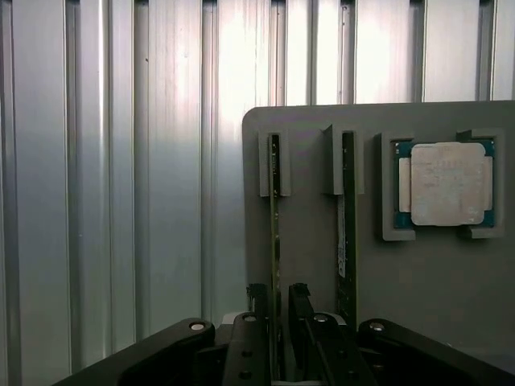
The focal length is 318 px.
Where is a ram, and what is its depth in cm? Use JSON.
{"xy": [275, 208], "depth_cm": 16.3}
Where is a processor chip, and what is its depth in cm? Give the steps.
Position in the image: (446, 183)
Edges: (450, 142), (452, 226)
Apparent span = √((452 - 450)² + (226 - 142)²) = 84 px
Actual span ≈ 4.3 cm
Distance from the camera = focal length · actual span / apparent span = 318 · 4.3 / 84 = 16.3 cm
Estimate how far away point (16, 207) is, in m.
0.19
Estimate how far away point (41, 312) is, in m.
0.19
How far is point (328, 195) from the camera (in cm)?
17.6
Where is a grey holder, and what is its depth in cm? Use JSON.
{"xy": [306, 240], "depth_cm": 17.7}
